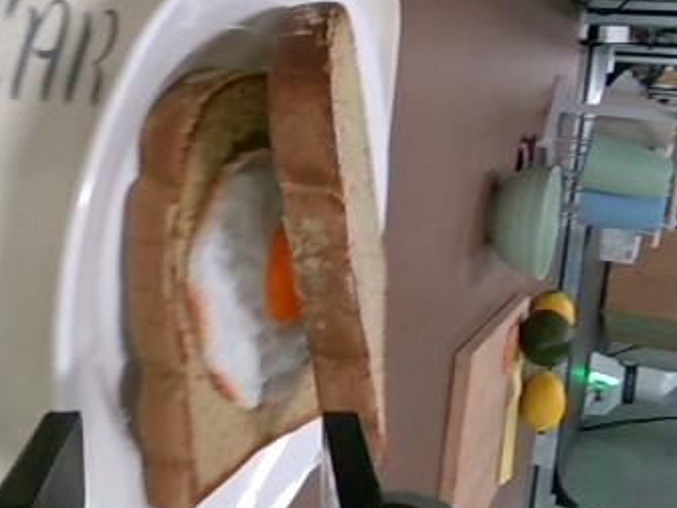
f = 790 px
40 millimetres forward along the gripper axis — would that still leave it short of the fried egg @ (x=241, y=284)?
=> Yes
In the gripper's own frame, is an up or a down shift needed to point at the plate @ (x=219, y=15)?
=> Up
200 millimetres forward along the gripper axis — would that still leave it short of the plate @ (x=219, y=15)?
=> No
